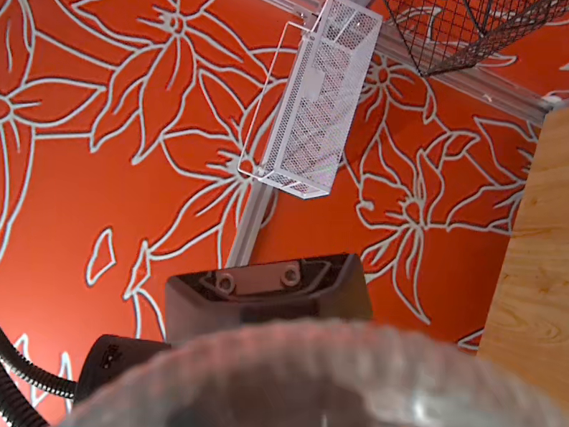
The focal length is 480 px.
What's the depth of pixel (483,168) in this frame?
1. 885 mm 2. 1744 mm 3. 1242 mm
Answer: 1
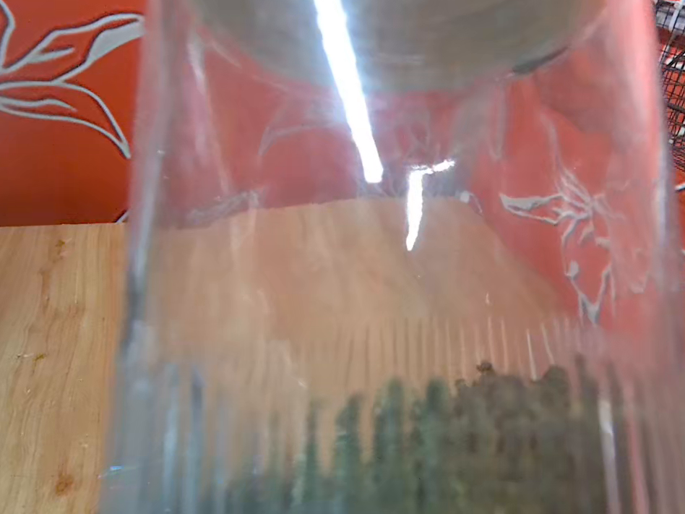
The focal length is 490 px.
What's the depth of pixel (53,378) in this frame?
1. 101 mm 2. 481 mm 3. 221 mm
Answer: 2
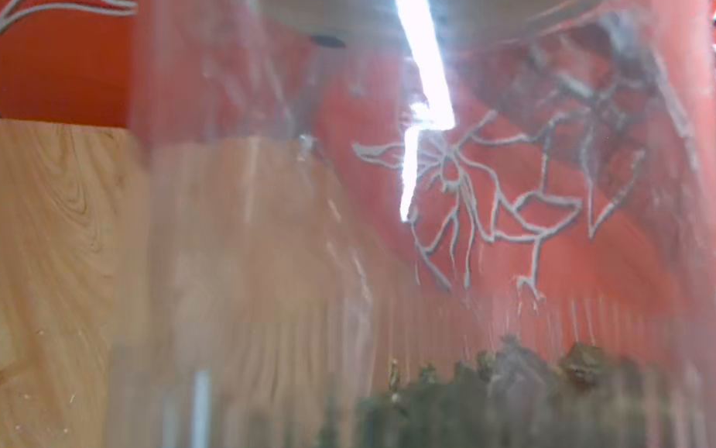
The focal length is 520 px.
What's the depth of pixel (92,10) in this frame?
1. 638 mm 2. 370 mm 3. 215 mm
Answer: 1
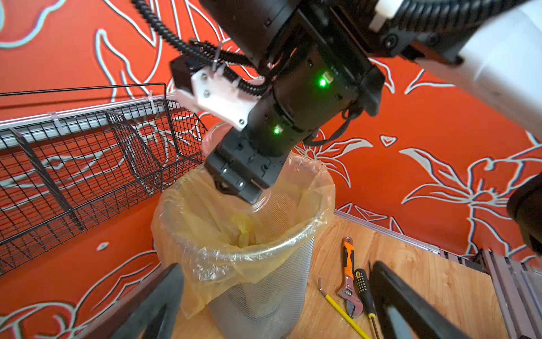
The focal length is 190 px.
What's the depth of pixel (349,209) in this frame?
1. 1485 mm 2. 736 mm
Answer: 2
